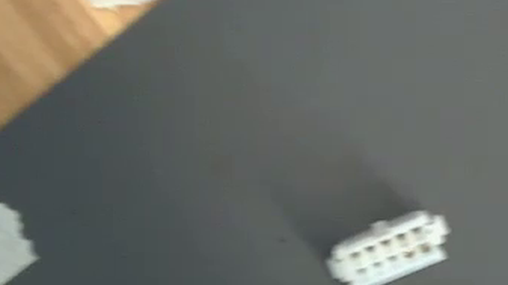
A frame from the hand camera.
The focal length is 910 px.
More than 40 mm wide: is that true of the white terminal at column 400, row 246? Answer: no
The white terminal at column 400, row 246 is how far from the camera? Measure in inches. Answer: 9.3 in
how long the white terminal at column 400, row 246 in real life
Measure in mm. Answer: 32 mm
